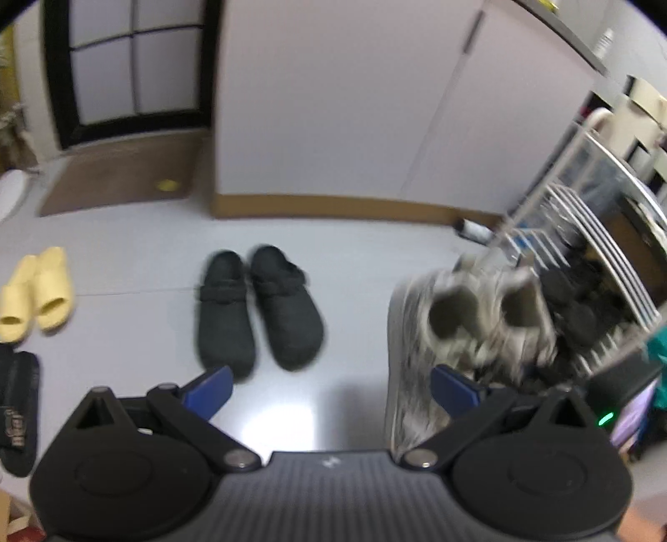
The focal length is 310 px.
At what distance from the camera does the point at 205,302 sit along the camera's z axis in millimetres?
548

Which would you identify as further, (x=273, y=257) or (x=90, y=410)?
(x=273, y=257)

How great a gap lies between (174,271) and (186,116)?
680mm

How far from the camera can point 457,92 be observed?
542 millimetres

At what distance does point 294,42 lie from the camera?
0.413 metres

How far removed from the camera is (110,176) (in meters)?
0.775

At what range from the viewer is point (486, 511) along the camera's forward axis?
0.041 meters

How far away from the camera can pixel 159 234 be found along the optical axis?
2.278 feet

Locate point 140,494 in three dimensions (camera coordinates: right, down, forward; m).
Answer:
(-0.038, 0.040, 0.042)

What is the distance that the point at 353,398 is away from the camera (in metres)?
0.583

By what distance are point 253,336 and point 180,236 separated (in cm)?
35.8

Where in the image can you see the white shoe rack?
(584, 233)

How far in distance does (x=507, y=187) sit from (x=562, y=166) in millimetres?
358

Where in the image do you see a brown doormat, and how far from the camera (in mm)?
(121, 171), 794 mm

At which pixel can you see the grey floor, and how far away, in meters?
(333, 259), 0.769 meters

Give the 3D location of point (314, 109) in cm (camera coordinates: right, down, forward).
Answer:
(-3.6, -37.6, 54.9)

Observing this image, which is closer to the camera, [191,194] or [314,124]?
[314,124]

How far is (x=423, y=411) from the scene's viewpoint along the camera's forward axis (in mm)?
285

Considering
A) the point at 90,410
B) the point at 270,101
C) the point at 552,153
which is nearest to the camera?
the point at 90,410

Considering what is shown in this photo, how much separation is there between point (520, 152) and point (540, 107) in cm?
16.2

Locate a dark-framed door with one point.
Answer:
[133, 62]

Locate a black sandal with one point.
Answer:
(18,409)
